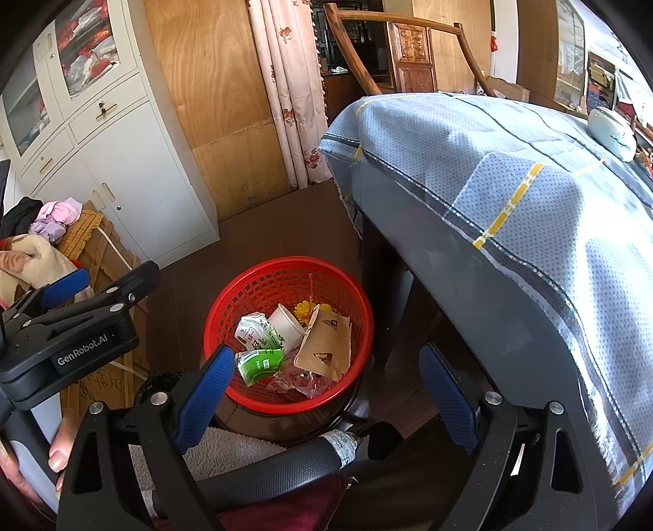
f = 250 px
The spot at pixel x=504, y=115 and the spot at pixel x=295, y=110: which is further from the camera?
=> spot at pixel x=295, y=110
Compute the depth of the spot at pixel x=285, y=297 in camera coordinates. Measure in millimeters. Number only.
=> 361
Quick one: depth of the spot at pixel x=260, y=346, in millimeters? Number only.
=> 289
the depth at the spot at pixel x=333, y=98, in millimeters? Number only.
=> 2482
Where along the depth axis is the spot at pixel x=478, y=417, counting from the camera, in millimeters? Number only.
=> 61
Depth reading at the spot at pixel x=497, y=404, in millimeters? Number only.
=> 62
